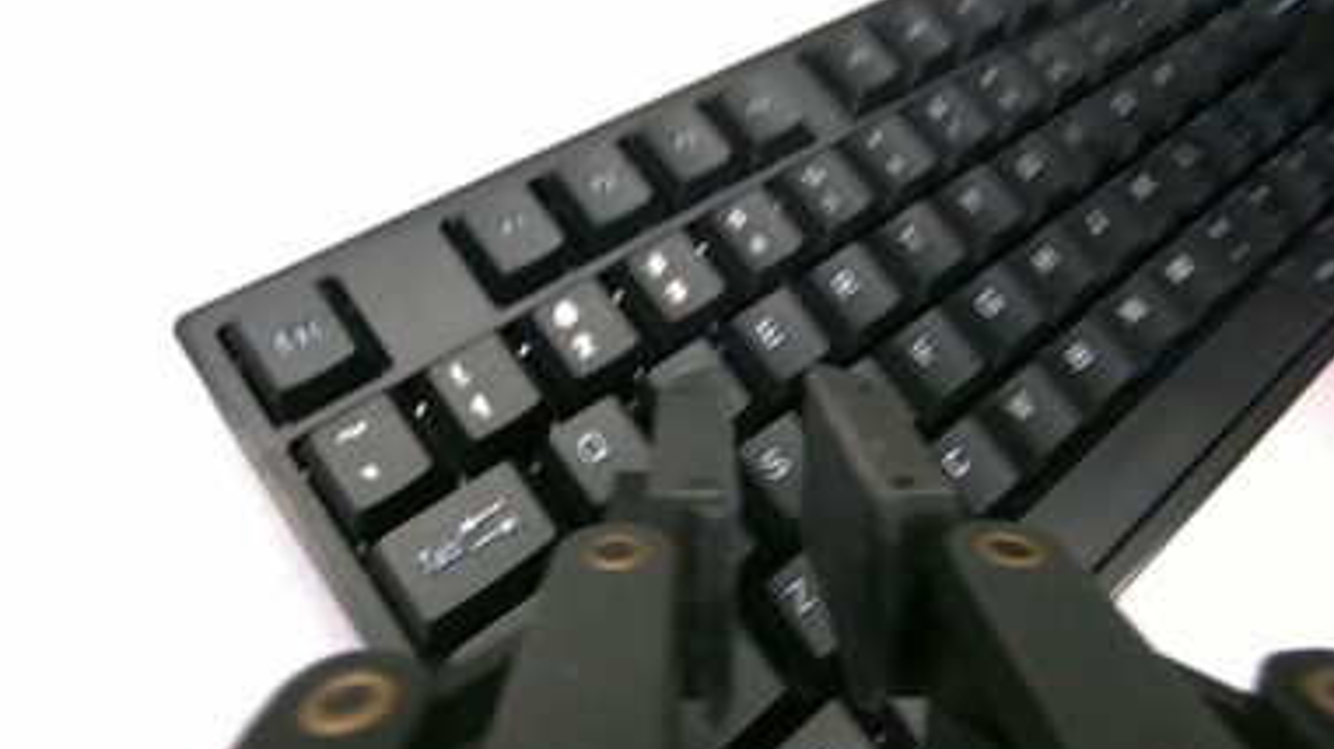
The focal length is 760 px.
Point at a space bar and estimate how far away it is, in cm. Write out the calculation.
Location: (1094, 509)
Opposite edges: (1157, 387), (1214, 444)
Apparent span = sqrt((1214 - 1157)^2 + (444 - 387)^2) = 81 px
Physical span: about 1.6 cm
Distance = focal length * physical span / apparent span = 760 * 1.6 / 81 = 15.0 cm
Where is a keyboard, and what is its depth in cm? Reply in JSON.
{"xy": [1052, 197], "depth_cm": 16.2}
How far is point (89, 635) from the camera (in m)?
0.11
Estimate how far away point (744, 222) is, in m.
0.14
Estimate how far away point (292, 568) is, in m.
0.12
